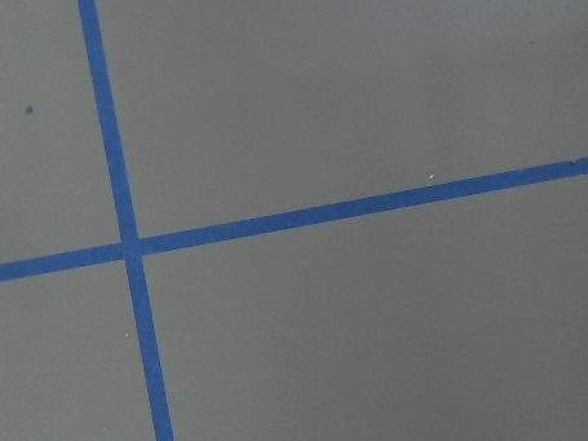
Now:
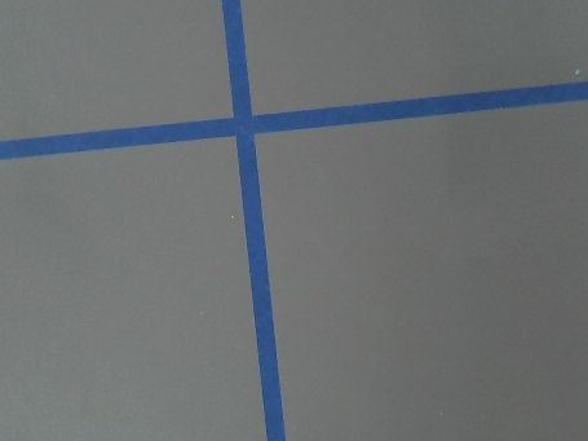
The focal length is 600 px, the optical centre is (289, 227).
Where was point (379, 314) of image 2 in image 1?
[272, 414]
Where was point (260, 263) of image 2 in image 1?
[156, 376]
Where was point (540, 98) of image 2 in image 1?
[401, 203]
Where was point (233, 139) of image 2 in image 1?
[122, 262]
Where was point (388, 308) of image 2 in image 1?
[279, 408]
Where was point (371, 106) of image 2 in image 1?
[248, 222]
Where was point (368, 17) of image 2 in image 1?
[239, 141]
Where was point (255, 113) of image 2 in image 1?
[141, 236]
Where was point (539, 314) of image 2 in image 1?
[419, 400]
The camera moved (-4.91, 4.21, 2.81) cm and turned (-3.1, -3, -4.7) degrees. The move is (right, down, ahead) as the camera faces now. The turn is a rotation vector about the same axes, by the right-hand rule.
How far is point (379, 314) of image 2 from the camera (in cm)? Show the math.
Same point in image 1: (272, 414)
Lens distortion: small
With the camera's turn undone = (272, 414) rotated by (3.1, 3, 4.7) degrees = (290, 378)
Parallax in x = 290 - 379 = -89 px
Pixels from centre = 290 - 289 = 1 px
Depth = (focal length × move right - pixels from centre × move ahead) / parallax = (600 × (-4.91) - 1 × 2.81) / (-89) = (-2946 - 2.81) / (-89) = -2948.81 / (-89) = 33.1 cm
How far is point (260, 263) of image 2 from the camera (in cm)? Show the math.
Same point in image 1: (156, 376)
Lens distortion: small
With the camera's turn undone = (156, 376) rotated by (3.1, 3, 4.7) degrees = (180, 331)
Parallax in x = 180 - 260 = -80 px
Pixels from centre = 180 - 289 = -109 px
Depth = (focal length × move right - pixels from centre × move ahead) / parallax = (600 × (-4.91) - (-109) × 2.81) / (-80) = (-2946 - (-306.29)) / (-80) = -2639.71 / (-80) = 33.0 cm
